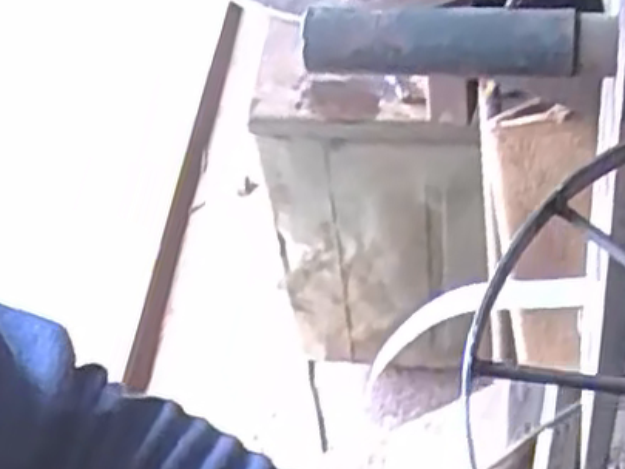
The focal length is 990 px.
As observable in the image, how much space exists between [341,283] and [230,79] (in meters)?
0.51

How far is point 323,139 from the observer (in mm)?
1050

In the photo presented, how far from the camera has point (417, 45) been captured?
47.4 cm

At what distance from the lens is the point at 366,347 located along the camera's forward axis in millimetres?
1370

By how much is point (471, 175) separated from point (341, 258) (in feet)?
0.78

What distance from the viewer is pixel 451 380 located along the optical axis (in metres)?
1.38

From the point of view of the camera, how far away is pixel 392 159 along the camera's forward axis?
3.533 ft

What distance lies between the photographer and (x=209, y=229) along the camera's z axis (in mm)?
1669

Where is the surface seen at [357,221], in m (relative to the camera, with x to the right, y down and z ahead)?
(0.052, -0.015, 1.150)

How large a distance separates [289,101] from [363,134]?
8.7 centimetres

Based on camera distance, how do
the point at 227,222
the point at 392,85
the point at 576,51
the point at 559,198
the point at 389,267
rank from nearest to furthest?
1. the point at 559,198
2. the point at 576,51
3. the point at 392,85
4. the point at 389,267
5. the point at 227,222

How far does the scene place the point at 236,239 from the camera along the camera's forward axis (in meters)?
1.62

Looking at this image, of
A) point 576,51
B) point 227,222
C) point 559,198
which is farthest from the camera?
point 227,222

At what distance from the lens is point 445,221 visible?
112.3 cm

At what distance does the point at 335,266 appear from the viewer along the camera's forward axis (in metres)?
1.24

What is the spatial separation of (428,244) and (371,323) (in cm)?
19.4

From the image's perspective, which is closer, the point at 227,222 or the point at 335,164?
the point at 335,164

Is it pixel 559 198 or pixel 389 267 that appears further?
pixel 389 267

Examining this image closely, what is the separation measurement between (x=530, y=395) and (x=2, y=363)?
92.5 centimetres

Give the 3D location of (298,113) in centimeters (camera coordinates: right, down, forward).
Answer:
(-1.4, -13.0, 105.9)

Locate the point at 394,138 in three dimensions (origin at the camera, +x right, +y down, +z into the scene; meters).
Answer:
(0.088, -0.104, 1.057)

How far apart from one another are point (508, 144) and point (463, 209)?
179 mm

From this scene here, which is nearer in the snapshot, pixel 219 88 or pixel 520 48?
pixel 520 48
